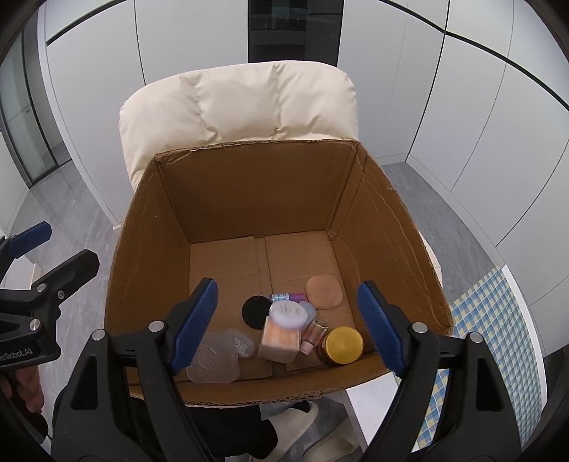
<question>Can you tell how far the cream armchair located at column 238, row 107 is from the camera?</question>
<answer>The camera sees the cream armchair located at column 238, row 107 at a depth of 0.388 m.</answer>
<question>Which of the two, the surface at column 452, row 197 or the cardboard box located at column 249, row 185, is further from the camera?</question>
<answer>Of the surface at column 452, row 197 and the cardboard box located at column 249, row 185, the one with the larger depth is the surface at column 452, row 197.</answer>
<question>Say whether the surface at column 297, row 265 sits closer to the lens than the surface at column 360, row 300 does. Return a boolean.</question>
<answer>false</answer>
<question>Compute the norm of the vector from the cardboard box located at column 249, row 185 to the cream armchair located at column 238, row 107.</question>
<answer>Measured point to point, the cardboard box located at column 249, row 185 and the cream armchair located at column 238, row 107 are 0.194 m apart.</answer>
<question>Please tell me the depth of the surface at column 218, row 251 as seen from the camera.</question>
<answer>Judging by eye, the surface at column 218, row 251 is 0.402 m from the camera.</answer>
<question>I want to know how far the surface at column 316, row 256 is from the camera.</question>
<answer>From the lens, the surface at column 316, row 256 is about 0.413 m away.</answer>
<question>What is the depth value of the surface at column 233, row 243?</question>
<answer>Relative to the camera, the surface at column 233, row 243 sits at a depth of 0.412 m.</answer>
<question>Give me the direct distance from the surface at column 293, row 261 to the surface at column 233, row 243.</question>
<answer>In the real scene, the surface at column 293, row 261 and the surface at column 233, row 243 are separated by 0.120 m, point to point.</answer>
